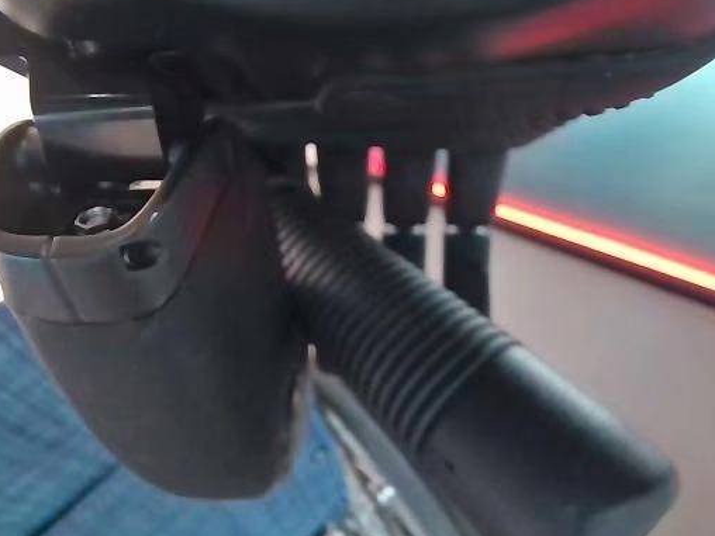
Of the spot at pixel [331, 24] and the spot at pixel [359, 370], which sits deeper in the scene? Answer: the spot at pixel [359, 370]
Give the depth of the spot at pixel [282, 457] relative to the camera. (Unit: inches) Answer: 3.2 inches
Tell me the distance from the viewpoint to the spot at pixel [238, 183]. (Unit: inches) Answer: 2.5 inches
Length of the straight line joining the spot at pixel [232, 180] and the spot at pixel [331, 280]? (Unit: inches) Answer: 1.0 inches
From this vantage point, how far off is the spot at pixel [331, 280]? (Unit: inches) Answer: 3.0 inches
Give the 3D distance separating the spot at pixel [359, 370] and the spot at pixel [331, 24]. (Unit: inches) Answer: 2.0 inches
Depth reading at the spot at pixel [232, 180]? (Unit: inches) Answer: 2.5 inches
